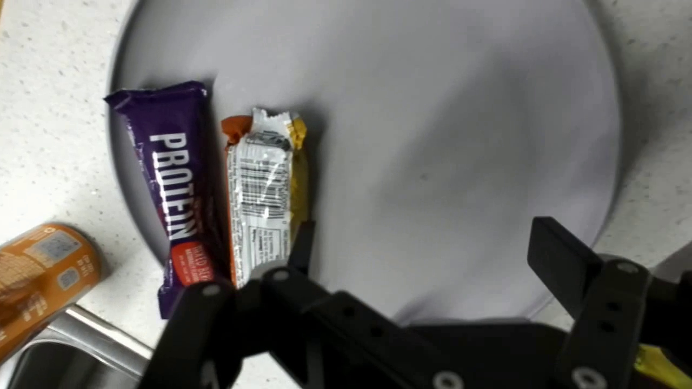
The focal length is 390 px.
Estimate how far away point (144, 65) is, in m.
0.208
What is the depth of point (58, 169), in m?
0.252
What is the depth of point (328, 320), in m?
0.087
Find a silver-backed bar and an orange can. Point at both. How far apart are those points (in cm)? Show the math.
Silver-backed bar: at (261, 200), depth ≈ 20.4 cm
Orange can: at (46, 283), depth ≈ 23.4 cm
Difference across the image ≈ 14.4 cm
Depth difference = 23.4 - 20.4 = 3.0 cm
Total distance = √(difference across the image² + depth difference²) = √(14.4² + 3.0²) = 14.7 cm
